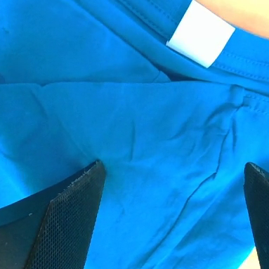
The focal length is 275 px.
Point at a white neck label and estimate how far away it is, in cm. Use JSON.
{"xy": [201, 32], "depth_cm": 13.4}
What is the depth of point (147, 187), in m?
0.163
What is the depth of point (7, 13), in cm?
11.3
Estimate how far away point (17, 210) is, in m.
0.079
